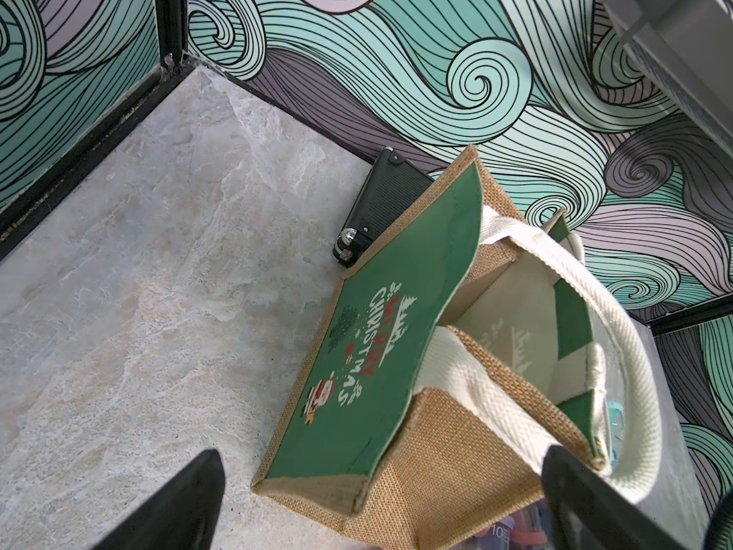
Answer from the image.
To center on the black case at (396, 184), the arm must translate right.
The axial distance from the jaws to the black case at (396, 184) is 435 millimeters.
